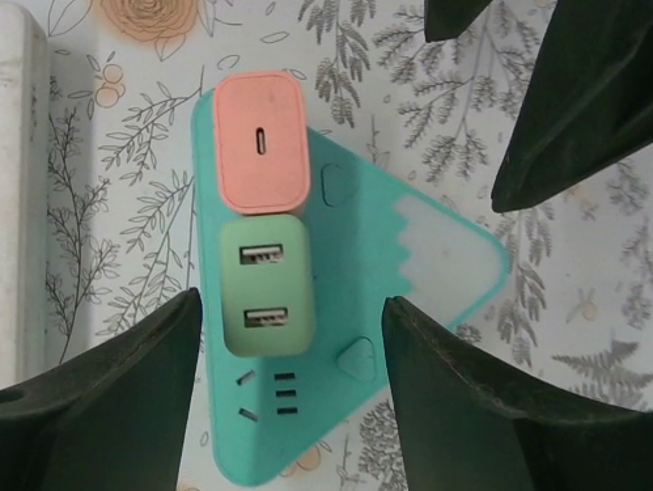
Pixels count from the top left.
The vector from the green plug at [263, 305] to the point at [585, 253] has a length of 0.191 metres.
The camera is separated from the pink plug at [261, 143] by 0.151 metres.
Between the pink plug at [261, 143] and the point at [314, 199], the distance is 0.044 metres.
